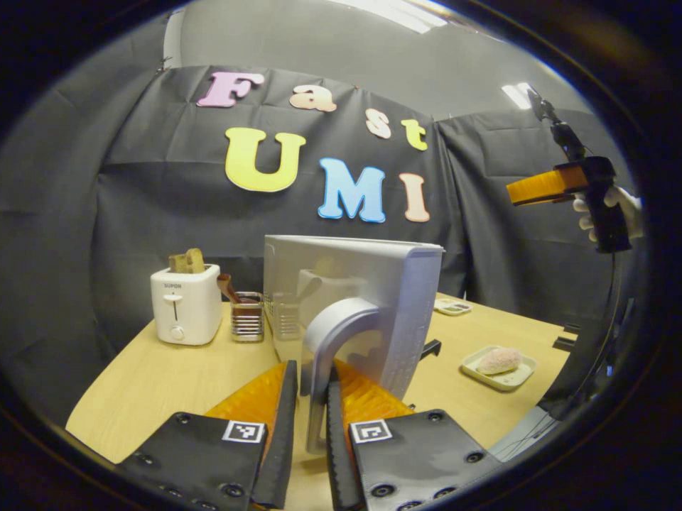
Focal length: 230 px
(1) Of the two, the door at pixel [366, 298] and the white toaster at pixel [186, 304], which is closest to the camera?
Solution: the door
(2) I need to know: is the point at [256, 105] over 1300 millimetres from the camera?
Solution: no
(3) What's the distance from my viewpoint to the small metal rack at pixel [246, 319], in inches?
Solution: 18.9 inches
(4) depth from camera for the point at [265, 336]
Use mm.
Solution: 507 millimetres
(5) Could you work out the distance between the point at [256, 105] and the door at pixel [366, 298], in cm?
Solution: 113.8 centimetres
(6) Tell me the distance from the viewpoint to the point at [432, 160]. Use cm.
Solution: 136.6 centimetres
